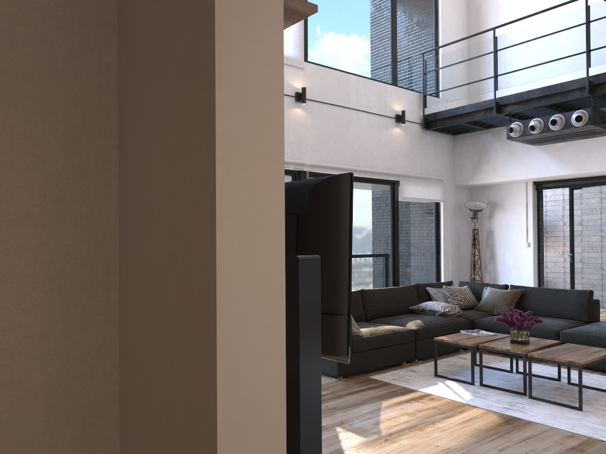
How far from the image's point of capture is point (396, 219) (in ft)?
23.2

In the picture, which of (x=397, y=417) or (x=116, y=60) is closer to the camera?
(x=116, y=60)

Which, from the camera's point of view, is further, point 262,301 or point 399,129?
point 399,129

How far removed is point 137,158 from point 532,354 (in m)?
3.85

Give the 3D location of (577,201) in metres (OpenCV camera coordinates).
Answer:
(4.00, -0.48, 7.65)

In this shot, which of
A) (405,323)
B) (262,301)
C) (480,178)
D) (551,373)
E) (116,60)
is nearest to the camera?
(262,301)

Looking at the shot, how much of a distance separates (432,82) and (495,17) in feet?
5.31

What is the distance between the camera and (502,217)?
7.64 m

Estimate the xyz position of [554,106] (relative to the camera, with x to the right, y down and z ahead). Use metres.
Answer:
(2.99, -1.53, 6.23)

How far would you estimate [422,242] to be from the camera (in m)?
7.46

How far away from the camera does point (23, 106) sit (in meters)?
0.97

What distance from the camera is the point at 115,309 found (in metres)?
1.07

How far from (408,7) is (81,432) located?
24.5ft

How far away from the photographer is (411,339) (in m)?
5.25

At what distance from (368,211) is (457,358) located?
2187mm

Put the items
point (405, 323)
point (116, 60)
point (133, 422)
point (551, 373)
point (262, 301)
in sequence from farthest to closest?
point (405, 323), point (551, 373), point (116, 60), point (133, 422), point (262, 301)

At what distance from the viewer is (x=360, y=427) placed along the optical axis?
3495mm

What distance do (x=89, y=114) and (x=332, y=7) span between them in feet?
19.6

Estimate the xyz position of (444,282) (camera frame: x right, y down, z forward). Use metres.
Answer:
(1.86, 0.63, 6.91)

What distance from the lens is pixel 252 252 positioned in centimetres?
81

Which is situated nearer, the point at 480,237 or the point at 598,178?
the point at 598,178

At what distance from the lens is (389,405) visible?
3941 millimetres

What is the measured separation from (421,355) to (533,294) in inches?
69.4
